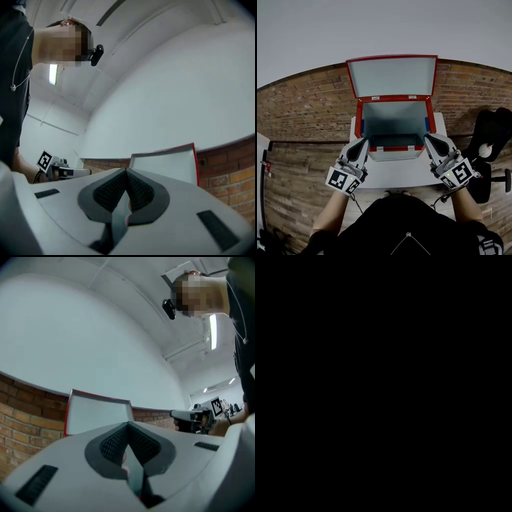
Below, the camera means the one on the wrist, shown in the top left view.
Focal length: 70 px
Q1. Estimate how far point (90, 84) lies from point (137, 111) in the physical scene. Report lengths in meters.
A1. approximately 1.776 m

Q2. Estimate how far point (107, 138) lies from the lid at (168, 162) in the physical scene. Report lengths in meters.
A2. approximately 0.771 m

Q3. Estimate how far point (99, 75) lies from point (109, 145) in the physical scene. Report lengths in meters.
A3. approximately 1.646 m

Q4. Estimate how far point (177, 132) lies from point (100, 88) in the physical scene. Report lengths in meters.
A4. approximately 2.055 m

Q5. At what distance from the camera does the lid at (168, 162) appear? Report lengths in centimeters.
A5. approximately 31.8 cm

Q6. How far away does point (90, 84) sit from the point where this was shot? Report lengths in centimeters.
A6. approximately 171.3 cm

